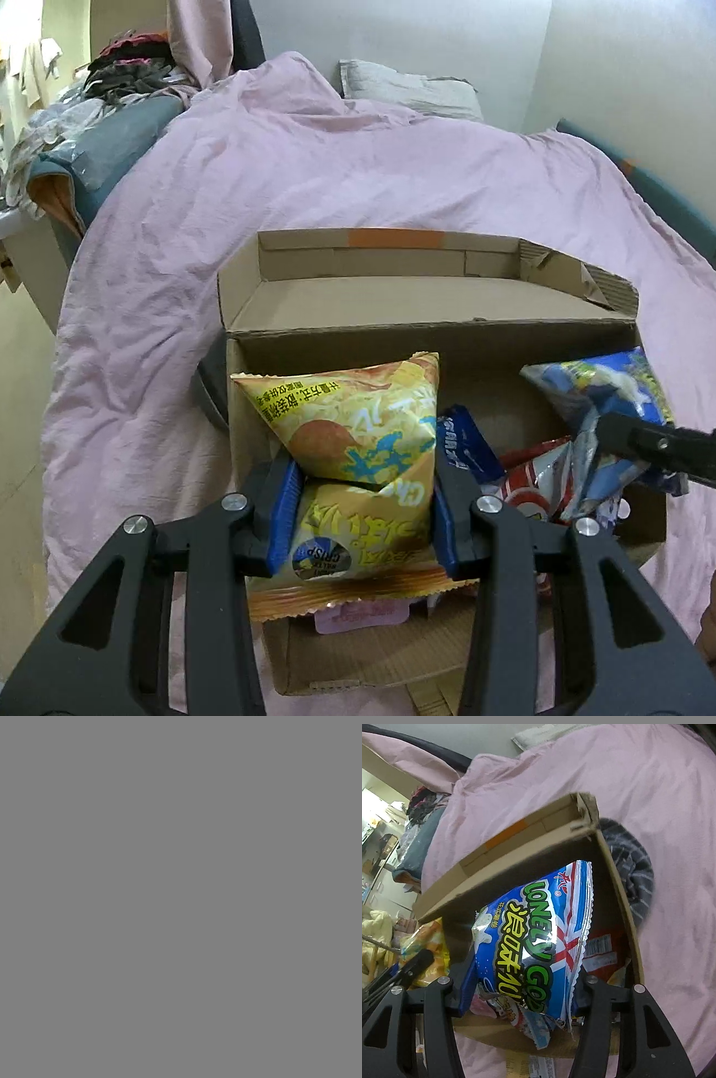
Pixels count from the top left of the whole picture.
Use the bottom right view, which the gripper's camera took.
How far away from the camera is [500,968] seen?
0.266 feet

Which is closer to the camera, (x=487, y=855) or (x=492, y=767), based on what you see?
(x=487, y=855)

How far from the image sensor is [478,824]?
0.533 meters

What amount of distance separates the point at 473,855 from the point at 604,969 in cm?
32.8

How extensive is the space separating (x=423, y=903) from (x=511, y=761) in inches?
33.20

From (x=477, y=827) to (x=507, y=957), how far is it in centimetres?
56.2

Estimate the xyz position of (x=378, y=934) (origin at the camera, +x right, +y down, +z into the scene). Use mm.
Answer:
(-1952, 417, 1315)

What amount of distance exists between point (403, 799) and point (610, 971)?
355.7 cm

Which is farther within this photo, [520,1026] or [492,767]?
[492,767]

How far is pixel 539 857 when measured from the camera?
138 millimetres

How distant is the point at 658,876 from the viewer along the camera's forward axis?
0.653ft

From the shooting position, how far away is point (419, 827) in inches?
25.44

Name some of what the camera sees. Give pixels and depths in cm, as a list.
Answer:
- blue bag (531, 941): 8.0 cm

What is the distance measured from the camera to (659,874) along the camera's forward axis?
0.198m

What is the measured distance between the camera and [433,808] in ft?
2.111

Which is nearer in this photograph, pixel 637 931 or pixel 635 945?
pixel 635 945

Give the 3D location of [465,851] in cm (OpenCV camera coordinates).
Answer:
(-23.1, -16.0, 48.1)

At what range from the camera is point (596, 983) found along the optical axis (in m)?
0.077
